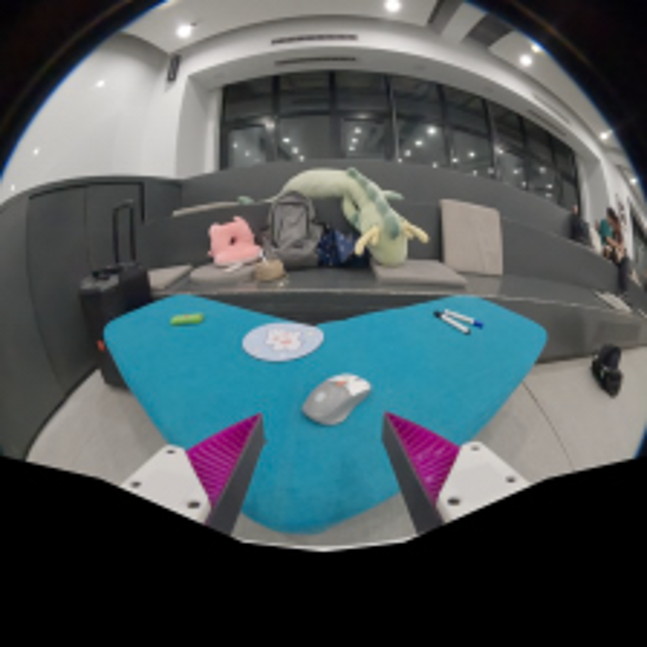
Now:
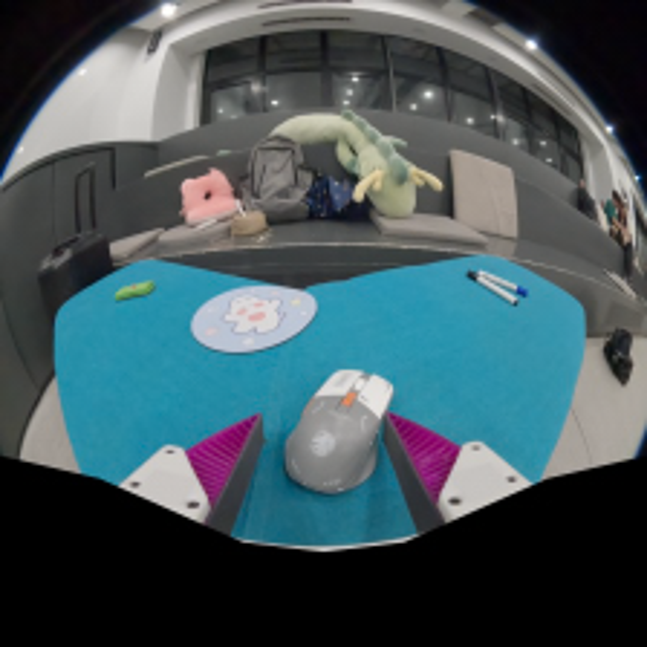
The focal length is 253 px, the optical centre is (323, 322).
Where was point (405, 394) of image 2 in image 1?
[370, 382]
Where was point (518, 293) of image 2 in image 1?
[474, 325]
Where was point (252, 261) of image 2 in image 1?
[274, 302]
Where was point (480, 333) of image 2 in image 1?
[429, 353]
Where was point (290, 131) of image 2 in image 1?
[303, 186]
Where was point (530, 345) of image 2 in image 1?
[468, 360]
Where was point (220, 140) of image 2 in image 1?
[240, 185]
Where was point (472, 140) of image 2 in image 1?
[465, 183]
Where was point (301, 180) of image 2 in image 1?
[313, 233]
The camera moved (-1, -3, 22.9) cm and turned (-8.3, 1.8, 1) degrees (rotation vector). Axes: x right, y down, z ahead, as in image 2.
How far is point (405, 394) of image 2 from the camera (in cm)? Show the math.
Same point in image 1: (370, 382)
Lens distortion: small
Corrected for the turn = (370, 382) rotated by (8.3, -1.8, -1) degrees = (362, 343)
Shift in y = 343 - 394 = -51 px
Pixels from centre = 343 - 322 = 21 px
Depth = (focal length * move down - pixels from centre * move ahead) / shift = (253 * (-3) - 21 * 22.9) / (-51) = (-759 - 480.9) / (-51) = -1239.9 / (-51) = 24.3 cm
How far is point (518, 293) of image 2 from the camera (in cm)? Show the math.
Same point in image 1: (474, 325)
Lens distortion: too large to triangulate
Estimated depth ≈ 44.8 cm
